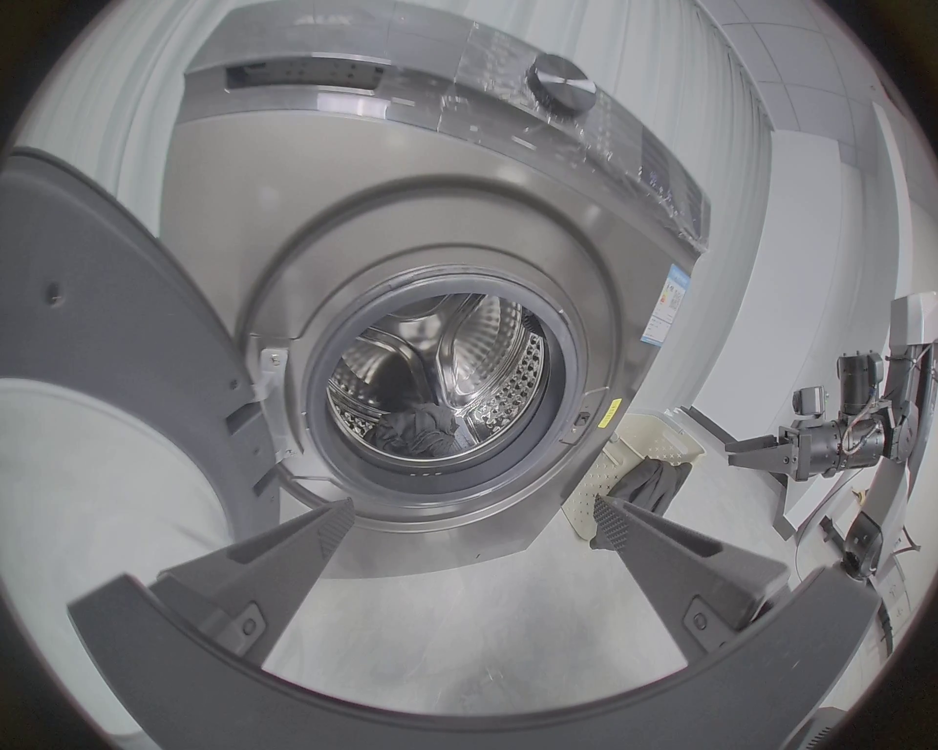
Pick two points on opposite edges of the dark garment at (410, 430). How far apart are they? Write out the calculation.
Real span ≈ 17.5 cm
Edge pixels: (370, 430), (456, 430)
Span in pixels = 456 - 370 = 86 px
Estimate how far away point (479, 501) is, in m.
0.40
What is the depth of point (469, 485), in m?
0.37
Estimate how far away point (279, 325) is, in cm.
18.6
